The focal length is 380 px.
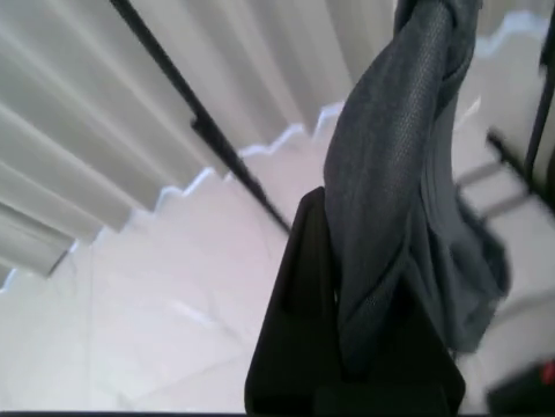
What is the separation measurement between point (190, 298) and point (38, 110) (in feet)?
2.62

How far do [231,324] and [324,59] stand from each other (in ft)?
3.28

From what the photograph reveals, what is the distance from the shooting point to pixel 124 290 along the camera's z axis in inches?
60.16

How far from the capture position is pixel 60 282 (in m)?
1.68

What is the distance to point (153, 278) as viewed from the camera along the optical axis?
150.2 cm

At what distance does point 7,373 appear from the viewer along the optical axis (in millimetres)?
1543

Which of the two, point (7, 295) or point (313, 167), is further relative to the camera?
point (7, 295)

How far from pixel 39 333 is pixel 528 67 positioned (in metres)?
2.18

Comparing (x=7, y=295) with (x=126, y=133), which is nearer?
(x=126, y=133)

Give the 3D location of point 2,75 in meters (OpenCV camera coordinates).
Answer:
(-0.804, -0.390, 1.137)

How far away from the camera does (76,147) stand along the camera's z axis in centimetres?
137.7

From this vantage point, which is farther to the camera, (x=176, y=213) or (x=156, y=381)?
(x=176, y=213)

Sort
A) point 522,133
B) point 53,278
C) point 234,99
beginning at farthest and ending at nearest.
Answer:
point 53,278, point 234,99, point 522,133

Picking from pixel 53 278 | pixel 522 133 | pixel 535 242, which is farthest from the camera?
pixel 53 278

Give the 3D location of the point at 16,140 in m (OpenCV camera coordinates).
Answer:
(-0.866, -0.226, 1.287)

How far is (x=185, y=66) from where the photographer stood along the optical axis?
4.224 feet

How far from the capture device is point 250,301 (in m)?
1.29

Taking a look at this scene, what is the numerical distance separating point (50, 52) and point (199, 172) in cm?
68.3

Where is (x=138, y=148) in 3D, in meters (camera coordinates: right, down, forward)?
(-0.532, -0.229, 1.469)

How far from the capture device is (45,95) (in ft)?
4.02

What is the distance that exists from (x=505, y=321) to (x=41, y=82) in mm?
1515

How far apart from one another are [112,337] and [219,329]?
455 millimetres

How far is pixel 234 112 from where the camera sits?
1.47 metres
